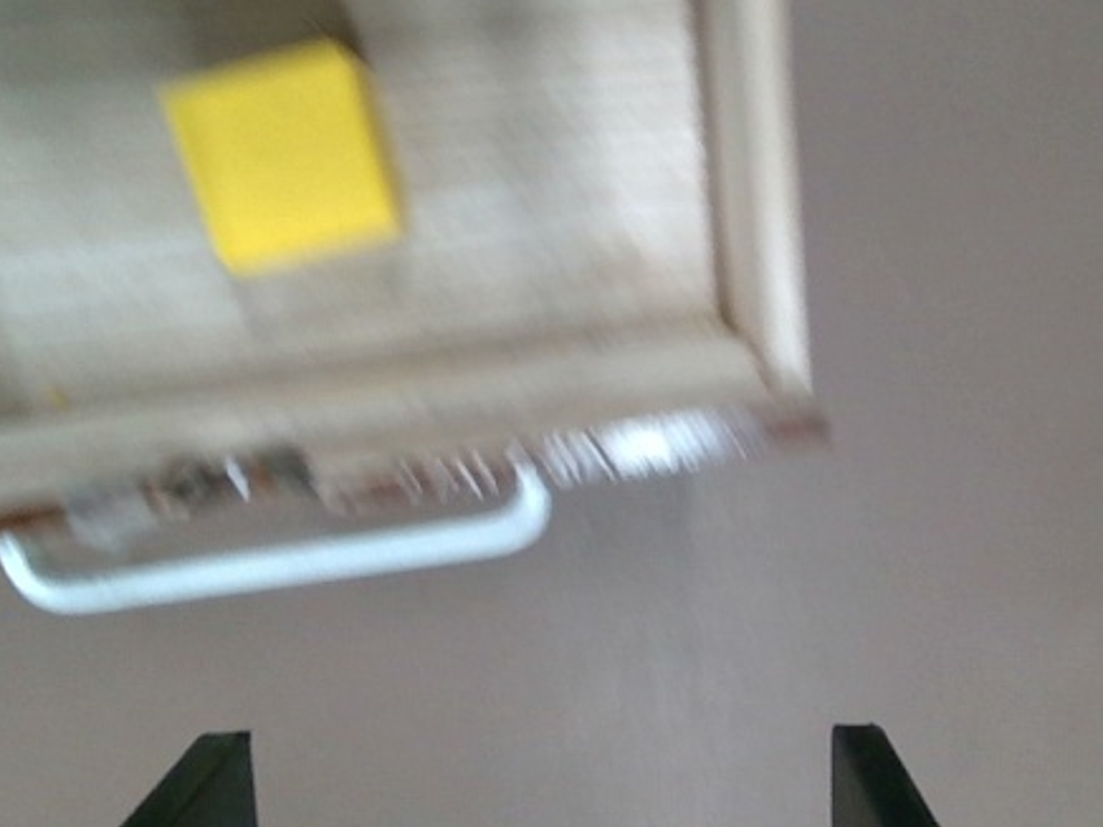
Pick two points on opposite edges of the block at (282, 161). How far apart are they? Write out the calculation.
Actual size ≈ 5.2 cm
Opposite edges: (194, 189), (380, 131)
Size in the image = √((380 - 194)² + (189 - 131)²) = 195 px
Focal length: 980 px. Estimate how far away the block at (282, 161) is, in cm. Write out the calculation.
Depth = focal length · actual size / size in the image = 980 · 5.2 / 195 = 26.1 cm
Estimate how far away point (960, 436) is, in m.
0.47
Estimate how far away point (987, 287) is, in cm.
45.9
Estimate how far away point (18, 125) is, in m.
0.29
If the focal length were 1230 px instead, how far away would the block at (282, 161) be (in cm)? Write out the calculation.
Depth = focal length · actual size / size in the image = 1230 · 5.2 / 195 = 32.8 cm
